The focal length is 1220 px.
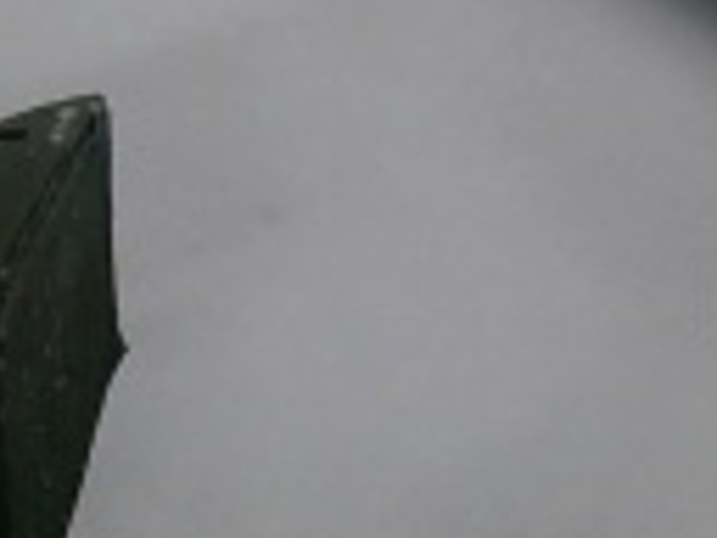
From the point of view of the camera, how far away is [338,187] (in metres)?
0.17

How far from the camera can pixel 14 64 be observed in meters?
0.15

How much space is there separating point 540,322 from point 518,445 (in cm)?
1.9

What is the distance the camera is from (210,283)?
0.519 ft

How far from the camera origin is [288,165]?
6.65 inches

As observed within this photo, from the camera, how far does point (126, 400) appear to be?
0.489ft

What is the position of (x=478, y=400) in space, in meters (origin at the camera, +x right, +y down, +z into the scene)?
(0.016, 0.018, 0.170)

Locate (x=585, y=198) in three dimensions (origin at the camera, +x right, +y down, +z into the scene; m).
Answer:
(0.035, -0.011, 0.190)

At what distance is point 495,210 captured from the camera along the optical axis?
0.595ft

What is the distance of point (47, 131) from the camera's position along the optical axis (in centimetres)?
9.6

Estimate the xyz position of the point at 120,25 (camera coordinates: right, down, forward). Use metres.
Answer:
(-0.033, -0.034, 0.164)

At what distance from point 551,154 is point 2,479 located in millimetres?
131

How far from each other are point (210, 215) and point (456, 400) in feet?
0.14

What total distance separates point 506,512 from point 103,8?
0.287 ft

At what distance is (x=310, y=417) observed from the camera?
0.16 meters

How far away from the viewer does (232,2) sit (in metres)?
0.17
